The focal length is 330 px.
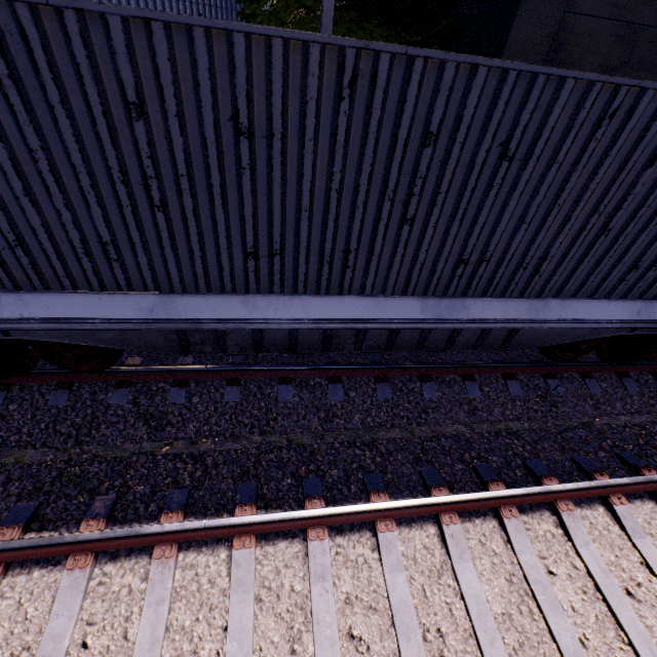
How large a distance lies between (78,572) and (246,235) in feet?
11.9

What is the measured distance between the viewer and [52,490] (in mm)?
3748

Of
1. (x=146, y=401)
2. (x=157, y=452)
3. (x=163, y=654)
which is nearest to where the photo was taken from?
(x=163, y=654)

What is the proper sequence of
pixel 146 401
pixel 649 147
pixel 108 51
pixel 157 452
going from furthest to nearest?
pixel 146 401
pixel 157 452
pixel 649 147
pixel 108 51

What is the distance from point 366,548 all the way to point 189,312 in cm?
329

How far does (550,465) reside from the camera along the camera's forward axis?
4602mm

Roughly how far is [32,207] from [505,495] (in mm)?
5777

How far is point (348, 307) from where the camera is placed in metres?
4.11

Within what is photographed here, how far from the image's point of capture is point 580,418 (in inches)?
214

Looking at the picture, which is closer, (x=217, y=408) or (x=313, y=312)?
(x=313, y=312)

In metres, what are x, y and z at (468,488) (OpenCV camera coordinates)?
(1.79, 2.04, 4.19)

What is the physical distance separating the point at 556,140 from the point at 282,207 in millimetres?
2764

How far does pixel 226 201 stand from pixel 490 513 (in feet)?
15.2

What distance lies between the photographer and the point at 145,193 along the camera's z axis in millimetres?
3074

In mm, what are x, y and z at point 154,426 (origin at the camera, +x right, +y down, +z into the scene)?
(-2359, 1329, 4453)

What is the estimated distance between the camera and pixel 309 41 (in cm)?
247

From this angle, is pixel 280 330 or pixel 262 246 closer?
pixel 262 246

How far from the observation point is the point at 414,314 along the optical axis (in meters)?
4.26

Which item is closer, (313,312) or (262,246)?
(262,246)

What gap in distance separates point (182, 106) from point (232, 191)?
741mm

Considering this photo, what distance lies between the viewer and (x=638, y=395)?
19.2 ft

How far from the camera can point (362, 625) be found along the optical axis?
311cm

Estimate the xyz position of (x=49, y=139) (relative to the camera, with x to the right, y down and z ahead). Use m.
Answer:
(-2.30, -1.56, 2.71)
